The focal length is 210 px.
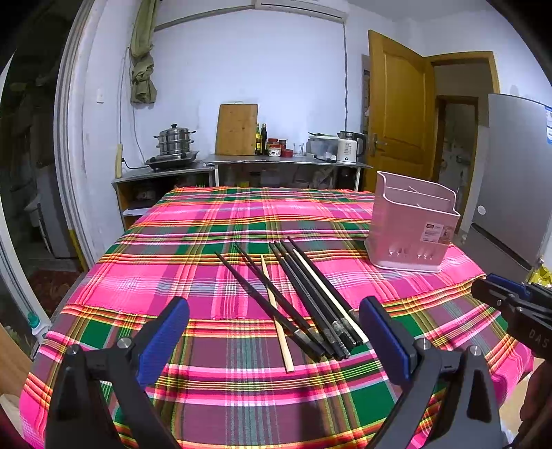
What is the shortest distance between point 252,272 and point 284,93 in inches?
66.48

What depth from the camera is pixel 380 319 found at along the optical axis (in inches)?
3.21

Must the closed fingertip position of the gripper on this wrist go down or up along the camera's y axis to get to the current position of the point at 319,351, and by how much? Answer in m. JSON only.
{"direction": "down", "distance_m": 0.075}

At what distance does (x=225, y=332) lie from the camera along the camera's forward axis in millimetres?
200

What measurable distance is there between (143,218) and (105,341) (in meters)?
0.365

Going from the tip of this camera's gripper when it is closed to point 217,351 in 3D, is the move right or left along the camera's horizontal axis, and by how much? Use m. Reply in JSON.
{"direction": "left", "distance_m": 0.053}

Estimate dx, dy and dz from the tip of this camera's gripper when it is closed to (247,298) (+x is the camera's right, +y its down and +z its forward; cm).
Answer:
(-3.0, 3.9, 11.7)

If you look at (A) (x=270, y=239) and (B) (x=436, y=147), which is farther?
(B) (x=436, y=147)

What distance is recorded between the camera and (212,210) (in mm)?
496

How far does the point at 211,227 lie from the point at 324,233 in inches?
8.80

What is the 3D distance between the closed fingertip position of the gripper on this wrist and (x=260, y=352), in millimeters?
92

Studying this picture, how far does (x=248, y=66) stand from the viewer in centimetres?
130.1

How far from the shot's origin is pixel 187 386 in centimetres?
14.0

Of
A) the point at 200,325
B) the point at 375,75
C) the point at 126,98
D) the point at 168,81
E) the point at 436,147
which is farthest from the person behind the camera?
the point at 436,147

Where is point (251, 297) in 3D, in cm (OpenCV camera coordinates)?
(-2.6, 7.3, 25.0)

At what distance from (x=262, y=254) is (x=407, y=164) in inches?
71.26

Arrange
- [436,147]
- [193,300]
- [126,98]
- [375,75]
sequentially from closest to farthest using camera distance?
[193,300] → [126,98] → [375,75] → [436,147]

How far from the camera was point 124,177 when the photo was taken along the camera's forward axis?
1128 mm

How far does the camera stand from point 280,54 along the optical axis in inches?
50.33

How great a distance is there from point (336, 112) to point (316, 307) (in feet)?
6.066

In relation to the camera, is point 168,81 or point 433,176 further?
point 433,176

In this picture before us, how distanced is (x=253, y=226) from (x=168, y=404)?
1.133 ft

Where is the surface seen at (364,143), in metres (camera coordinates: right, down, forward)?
(0.651, -0.670, 1.306)

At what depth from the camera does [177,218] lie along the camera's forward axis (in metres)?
0.450

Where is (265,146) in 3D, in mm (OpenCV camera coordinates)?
(-57, -721, 1583)

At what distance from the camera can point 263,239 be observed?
37.9 cm

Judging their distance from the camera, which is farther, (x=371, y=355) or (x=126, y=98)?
(x=126, y=98)
